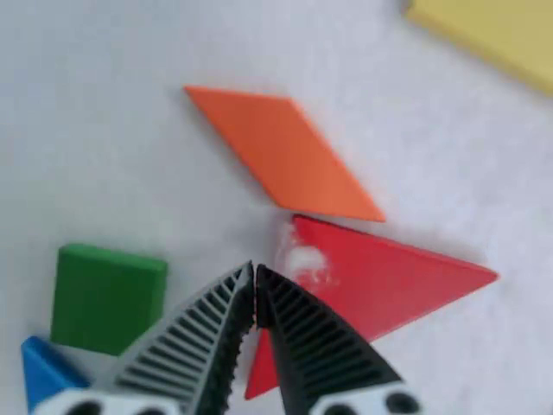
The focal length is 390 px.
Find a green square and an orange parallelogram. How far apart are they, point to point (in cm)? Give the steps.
Green square: at (109, 296), depth ≈ 13.3 cm
Orange parallelogram: at (282, 151), depth ≈ 12.5 cm
Offset across the image ≈ 7.6 cm
Depth offset = 13.3 − 12.5 = 0.8 cm
Distance = √(offset across the image² + depth offset²) = √(7.6² + 0.8²) = 7.6 cm
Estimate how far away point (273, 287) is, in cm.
11.3
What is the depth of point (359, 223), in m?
0.13
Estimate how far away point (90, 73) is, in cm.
13.2
